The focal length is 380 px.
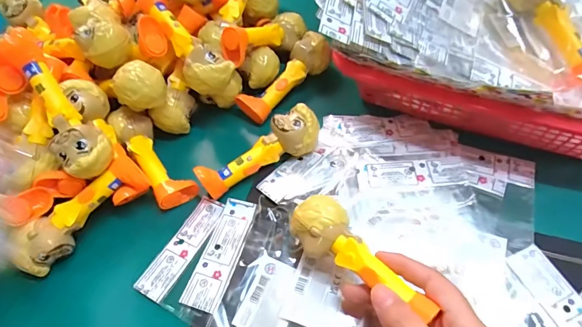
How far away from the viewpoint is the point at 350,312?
287mm

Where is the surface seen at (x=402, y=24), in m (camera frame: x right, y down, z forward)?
(0.098, -0.122, 0.335)

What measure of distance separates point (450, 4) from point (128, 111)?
1.092ft

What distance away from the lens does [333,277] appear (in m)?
0.308

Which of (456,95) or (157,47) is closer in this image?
(456,95)

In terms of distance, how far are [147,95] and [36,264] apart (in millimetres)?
171

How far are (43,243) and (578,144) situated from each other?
46.3cm

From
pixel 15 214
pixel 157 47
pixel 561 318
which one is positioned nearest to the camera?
pixel 561 318

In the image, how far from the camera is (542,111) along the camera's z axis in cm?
30.7

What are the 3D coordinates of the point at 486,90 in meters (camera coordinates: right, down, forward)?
(0.156, -0.058, 0.305)

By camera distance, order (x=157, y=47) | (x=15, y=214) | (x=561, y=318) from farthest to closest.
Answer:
(x=157, y=47) > (x=15, y=214) > (x=561, y=318)

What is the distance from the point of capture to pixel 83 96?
0.344 m

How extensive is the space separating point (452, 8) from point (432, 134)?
120 mm

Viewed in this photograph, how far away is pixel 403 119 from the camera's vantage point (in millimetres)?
392

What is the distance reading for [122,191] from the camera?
13.61 inches

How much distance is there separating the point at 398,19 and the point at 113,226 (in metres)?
0.321

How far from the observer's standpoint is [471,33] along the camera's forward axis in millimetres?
354

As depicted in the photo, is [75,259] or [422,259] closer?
[422,259]

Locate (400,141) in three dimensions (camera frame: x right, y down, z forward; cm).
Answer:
(10.8, -2.2, 37.9)

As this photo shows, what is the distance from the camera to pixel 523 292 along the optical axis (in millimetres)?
292

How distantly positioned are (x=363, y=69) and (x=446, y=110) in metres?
0.087

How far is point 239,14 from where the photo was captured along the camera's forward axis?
0.413 m

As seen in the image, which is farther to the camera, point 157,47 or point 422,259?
point 157,47
